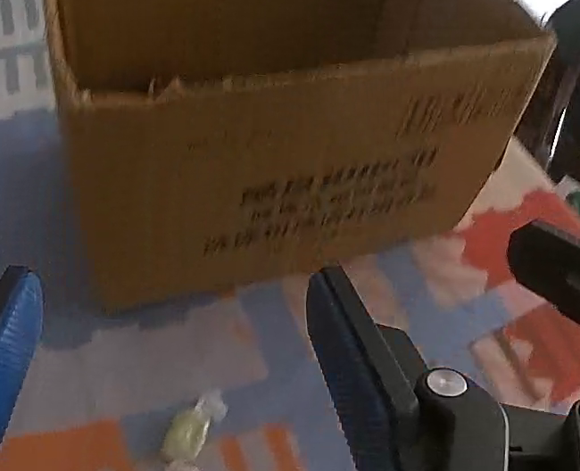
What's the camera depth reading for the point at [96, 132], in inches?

6.9 inches

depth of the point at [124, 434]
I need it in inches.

9.8 inches

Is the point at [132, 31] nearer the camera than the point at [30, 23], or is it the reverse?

the point at [132, 31]

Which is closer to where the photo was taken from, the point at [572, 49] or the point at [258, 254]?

the point at [258, 254]

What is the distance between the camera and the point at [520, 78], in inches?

9.6 inches

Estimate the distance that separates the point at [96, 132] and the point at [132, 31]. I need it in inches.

6.1 inches

